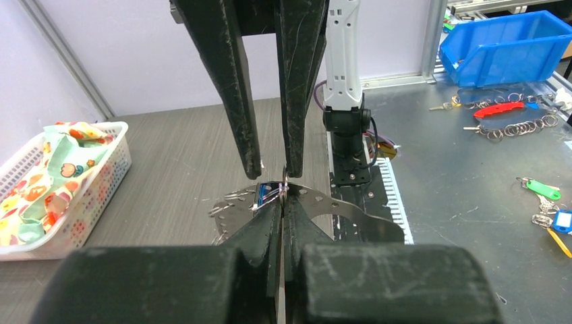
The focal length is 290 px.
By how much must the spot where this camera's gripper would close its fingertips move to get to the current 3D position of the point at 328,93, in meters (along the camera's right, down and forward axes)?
(0.077, -0.142, 0.364)

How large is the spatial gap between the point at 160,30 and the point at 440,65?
0.79m

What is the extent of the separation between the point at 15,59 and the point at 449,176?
1030 mm

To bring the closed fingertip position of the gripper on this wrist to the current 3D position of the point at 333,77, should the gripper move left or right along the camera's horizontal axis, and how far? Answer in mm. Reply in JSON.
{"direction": "right", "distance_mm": 82}

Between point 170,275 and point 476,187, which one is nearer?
point 170,275

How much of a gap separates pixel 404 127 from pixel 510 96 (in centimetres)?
27.3

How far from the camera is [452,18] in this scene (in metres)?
1.07

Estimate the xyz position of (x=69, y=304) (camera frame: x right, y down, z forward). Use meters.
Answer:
(-0.023, 0.015, 0.031)

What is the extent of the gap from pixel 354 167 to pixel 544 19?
64.3cm

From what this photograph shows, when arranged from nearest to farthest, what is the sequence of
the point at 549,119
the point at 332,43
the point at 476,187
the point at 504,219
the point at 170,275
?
the point at 170,275, the point at 332,43, the point at 504,219, the point at 476,187, the point at 549,119

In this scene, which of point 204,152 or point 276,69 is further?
point 276,69

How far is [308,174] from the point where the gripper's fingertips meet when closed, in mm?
481

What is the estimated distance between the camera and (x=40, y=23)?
76.4 centimetres

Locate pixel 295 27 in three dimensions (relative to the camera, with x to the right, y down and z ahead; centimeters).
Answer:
(0.3, -4.7, 10.1)

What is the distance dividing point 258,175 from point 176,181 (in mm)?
608

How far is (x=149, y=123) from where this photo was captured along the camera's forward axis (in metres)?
0.89

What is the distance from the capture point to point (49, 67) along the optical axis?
2.604ft

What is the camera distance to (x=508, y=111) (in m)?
0.66

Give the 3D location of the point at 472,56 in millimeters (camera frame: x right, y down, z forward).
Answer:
(444, -255, 685)

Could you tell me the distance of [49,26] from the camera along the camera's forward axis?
0.78 meters

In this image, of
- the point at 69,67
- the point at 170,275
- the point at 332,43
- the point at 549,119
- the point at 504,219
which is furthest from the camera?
the point at 69,67

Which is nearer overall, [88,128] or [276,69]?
[88,128]

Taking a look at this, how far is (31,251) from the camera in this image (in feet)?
1.57

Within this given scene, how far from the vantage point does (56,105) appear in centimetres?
80.9

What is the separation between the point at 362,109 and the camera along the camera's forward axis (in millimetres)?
545

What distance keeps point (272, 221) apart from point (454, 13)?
1315mm

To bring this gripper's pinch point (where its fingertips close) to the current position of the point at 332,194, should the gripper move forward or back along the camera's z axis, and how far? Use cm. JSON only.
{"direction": "forward", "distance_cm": 43.0}
